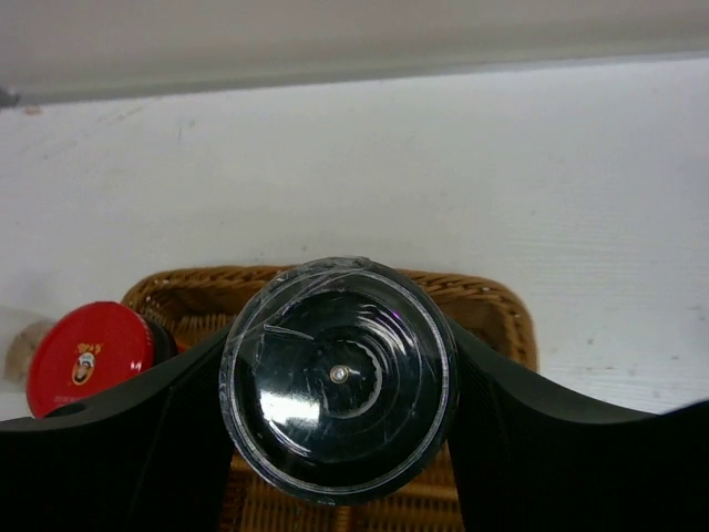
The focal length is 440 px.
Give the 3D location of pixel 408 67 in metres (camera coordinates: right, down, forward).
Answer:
(0.054, -0.213, 0.456)

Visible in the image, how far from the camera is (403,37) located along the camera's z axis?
0.44 m

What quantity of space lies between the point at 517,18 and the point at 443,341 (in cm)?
40.9

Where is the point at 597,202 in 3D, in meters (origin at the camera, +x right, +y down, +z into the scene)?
(0.195, -0.055, 0.350)

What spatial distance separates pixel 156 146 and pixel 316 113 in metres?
0.18

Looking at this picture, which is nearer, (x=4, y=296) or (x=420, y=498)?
(x=420, y=498)

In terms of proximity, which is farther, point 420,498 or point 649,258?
point 649,258

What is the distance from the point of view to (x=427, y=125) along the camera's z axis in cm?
41.6

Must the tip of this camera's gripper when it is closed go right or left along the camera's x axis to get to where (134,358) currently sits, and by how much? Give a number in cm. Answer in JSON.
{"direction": "left", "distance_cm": 10.4}

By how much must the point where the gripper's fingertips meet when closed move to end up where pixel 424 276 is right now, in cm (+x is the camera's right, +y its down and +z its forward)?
(5.0, -1.5, 13.7)

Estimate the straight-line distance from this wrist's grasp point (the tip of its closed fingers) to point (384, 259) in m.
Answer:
0.22

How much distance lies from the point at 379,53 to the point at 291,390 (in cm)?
43.9

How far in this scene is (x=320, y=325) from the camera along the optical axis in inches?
4.70

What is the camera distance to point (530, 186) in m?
0.37

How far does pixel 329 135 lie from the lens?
435mm

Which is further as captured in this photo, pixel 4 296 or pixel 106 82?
pixel 106 82

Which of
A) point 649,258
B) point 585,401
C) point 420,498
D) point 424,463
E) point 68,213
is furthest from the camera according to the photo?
point 68,213

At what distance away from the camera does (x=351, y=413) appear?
0.11 metres

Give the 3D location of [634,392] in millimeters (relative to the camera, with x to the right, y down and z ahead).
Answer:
(186, 82, 288)

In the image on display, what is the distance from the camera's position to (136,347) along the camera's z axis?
0.702ft

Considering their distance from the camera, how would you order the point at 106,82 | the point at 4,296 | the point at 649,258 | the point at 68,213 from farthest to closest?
the point at 106,82 → the point at 68,213 → the point at 4,296 → the point at 649,258

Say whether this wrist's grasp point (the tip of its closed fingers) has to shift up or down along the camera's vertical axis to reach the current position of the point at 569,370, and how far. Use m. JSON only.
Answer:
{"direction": "down", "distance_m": 0.051}

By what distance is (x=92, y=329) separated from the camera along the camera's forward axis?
0.22 meters

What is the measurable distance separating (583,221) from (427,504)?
243mm

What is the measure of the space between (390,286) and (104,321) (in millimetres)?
173

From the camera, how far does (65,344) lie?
22.2cm

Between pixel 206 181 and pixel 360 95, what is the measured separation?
18.1cm
